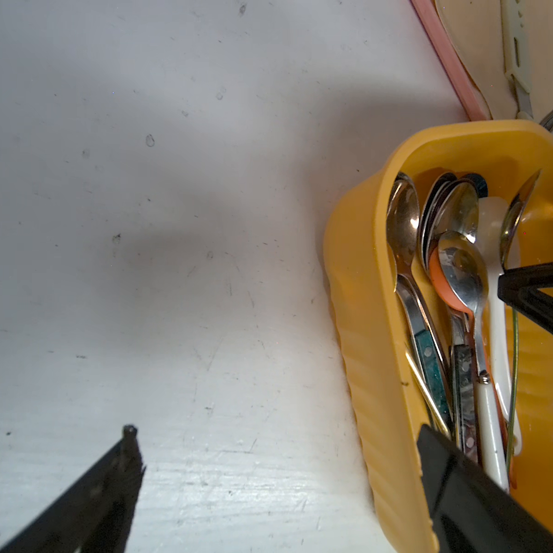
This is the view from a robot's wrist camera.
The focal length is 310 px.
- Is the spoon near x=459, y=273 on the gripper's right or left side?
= right
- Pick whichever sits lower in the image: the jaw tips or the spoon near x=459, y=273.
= the jaw tips
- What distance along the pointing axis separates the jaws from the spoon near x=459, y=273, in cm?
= 11.0
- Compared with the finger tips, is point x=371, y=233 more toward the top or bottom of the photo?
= top
